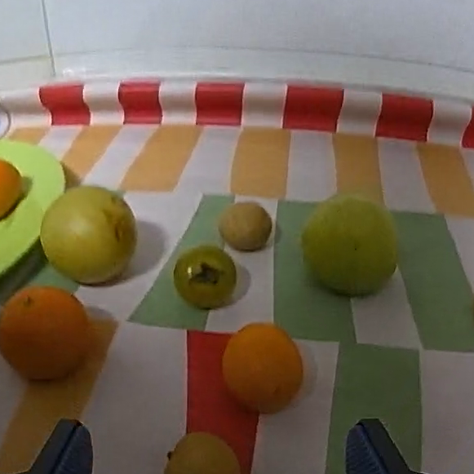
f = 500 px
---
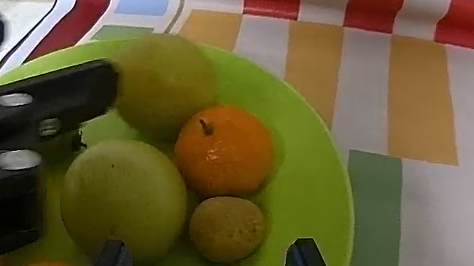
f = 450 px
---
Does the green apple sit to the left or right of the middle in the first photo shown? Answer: right
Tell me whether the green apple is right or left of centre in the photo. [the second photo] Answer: left
